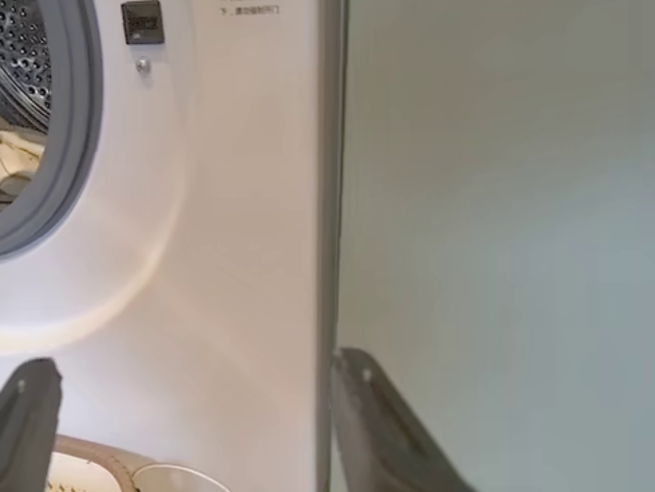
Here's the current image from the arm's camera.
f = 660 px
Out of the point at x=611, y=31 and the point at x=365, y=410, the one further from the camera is the point at x=611, y=31.
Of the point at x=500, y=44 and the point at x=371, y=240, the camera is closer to the point at x=500, y=44.
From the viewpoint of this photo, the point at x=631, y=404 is 41 centimetres away.
